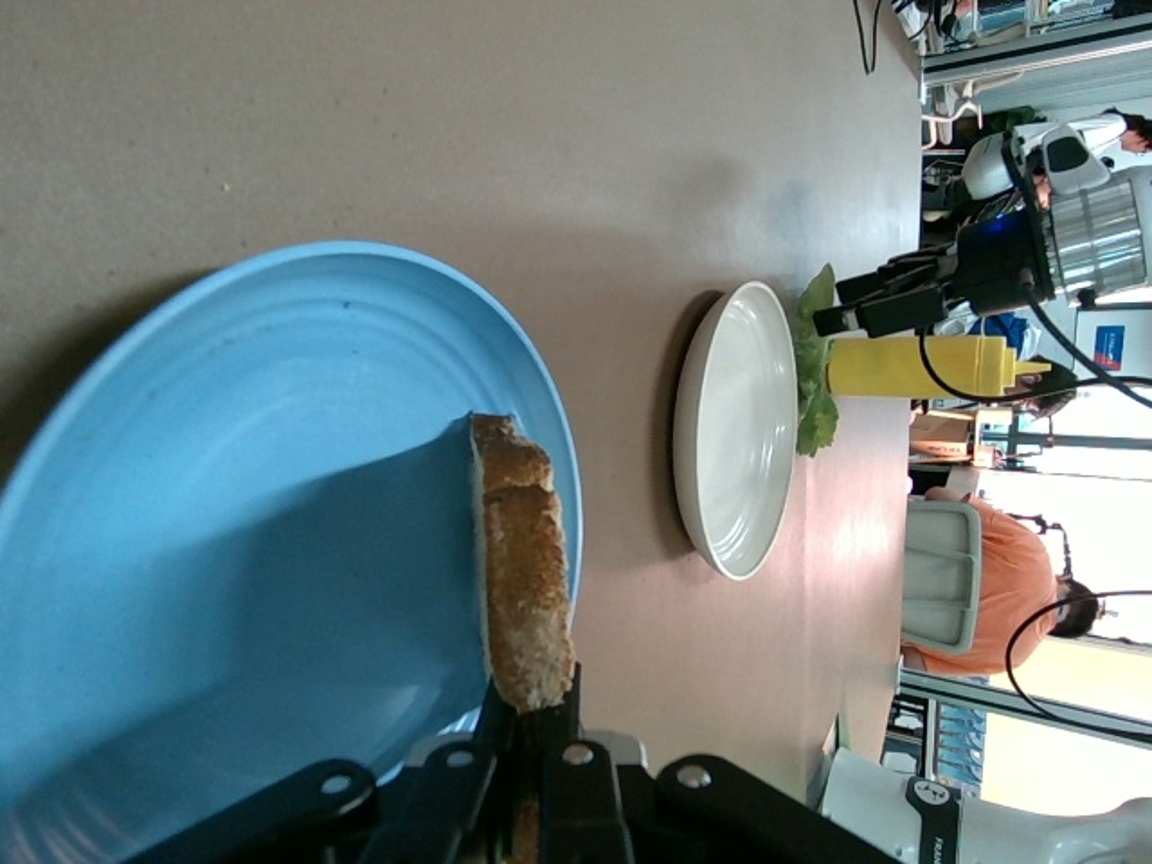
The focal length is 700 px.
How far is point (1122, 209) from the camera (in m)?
0.462
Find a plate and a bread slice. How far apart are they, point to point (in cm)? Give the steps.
Plate: pixel (242, 603), depth ≈ 17.6 cm
Bread slice: pixel (522, 562), depth ≈ 14.6 cm
Gap across the image ≈ 7.5 cm
Depth gap = 17.6 - 14.6 = 3.0 cm
Straight-line distance = √(gap across the image² + depth gap²) = √(7.5² + 3.0²) = 8.1 cm
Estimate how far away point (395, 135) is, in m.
0.227
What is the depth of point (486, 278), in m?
0.268
